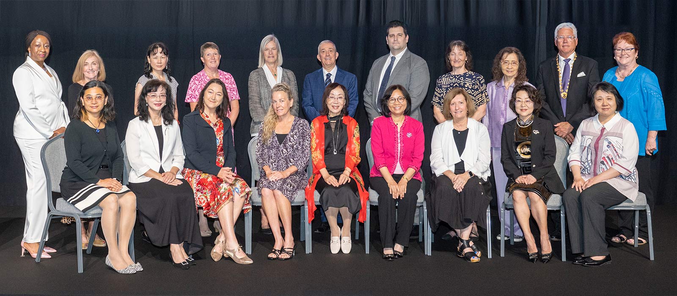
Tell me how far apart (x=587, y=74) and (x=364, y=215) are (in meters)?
2.06

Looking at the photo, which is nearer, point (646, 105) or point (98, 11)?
point (646, 105)

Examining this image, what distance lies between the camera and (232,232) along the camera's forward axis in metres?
3.85

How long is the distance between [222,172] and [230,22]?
2224 millimetres

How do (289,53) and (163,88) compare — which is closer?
(163,88)

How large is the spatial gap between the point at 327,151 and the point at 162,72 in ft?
5.12

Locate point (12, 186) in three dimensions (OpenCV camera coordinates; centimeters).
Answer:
(-344, 41, 597)

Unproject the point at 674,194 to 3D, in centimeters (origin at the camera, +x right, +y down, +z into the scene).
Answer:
(356, 49, 598)

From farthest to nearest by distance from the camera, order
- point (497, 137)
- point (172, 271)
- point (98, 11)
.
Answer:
point (98, 11)
point (497, 137)
point (172, 271)

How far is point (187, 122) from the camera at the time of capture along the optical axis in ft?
13.3

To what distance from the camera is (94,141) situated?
3.65m

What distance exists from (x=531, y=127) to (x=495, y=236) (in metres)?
1.01

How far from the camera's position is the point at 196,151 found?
405 centimetres

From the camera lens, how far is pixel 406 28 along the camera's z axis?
17.4 feet

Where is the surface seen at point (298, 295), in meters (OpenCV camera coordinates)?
(-0.22, 0.82, 3.13)

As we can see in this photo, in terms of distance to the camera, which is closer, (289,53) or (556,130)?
(556,130)

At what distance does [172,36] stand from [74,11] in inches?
39.6

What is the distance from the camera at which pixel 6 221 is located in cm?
512

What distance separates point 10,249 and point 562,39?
14.6 feet

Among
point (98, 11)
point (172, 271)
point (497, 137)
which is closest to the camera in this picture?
point (172, 271)

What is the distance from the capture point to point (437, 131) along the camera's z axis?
4184 millimetres

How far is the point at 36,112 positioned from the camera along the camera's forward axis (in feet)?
13.1

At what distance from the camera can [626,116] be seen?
4.25 m
